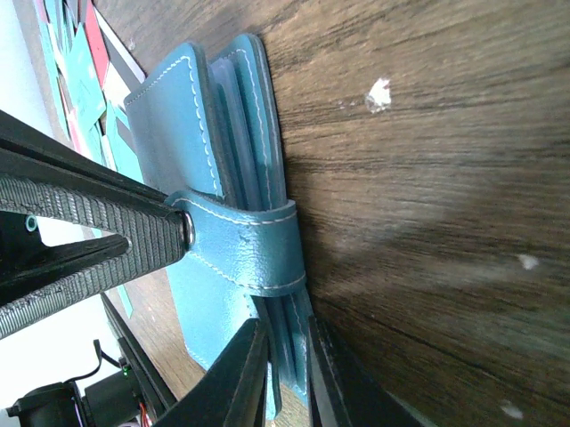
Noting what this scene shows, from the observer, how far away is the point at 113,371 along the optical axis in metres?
0.56

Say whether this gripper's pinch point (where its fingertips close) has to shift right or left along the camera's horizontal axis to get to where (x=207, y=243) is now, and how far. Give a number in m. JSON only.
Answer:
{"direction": "left", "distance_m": 0.022}

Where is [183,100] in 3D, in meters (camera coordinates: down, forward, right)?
(-0.030, 0.091, -0.026)

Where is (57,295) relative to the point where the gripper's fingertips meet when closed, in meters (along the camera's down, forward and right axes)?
(-0.011, 0.004, -0.067)

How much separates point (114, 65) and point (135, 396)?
417mm

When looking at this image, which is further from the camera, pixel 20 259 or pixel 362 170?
pixel 20 259

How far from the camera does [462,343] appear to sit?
2.43 inches

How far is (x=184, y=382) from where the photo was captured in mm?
265

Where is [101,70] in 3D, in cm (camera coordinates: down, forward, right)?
(-8.7, 20.9, -11.1)

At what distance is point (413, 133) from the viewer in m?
0.06

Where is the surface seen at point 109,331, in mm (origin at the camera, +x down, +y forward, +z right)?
(252, 735, -372)

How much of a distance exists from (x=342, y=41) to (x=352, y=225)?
0.04 m

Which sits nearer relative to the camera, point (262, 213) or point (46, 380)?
point (262, 213)

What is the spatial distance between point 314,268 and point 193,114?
5.0cm

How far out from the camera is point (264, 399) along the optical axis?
0.279 feet

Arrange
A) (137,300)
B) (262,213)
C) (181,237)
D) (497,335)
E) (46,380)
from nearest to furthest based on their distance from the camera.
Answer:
(497,335) → (262,213) → (181,237) → (137,300) → (46,380)

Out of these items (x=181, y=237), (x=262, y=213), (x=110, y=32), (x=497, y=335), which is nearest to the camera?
(x=497, y=335)

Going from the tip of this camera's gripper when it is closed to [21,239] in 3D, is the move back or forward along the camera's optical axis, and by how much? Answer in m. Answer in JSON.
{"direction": "forward", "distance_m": 0.018}

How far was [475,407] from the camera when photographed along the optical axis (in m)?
0.06

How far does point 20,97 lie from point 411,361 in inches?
29.92

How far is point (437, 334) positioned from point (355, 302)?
0.80 inches

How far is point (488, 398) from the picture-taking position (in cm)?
6.0

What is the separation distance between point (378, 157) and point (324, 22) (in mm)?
28

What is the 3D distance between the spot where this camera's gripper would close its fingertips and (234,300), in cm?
1.8

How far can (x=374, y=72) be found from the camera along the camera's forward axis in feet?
0.20

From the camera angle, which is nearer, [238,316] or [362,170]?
[362,170]

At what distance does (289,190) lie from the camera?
9.1 centimetres
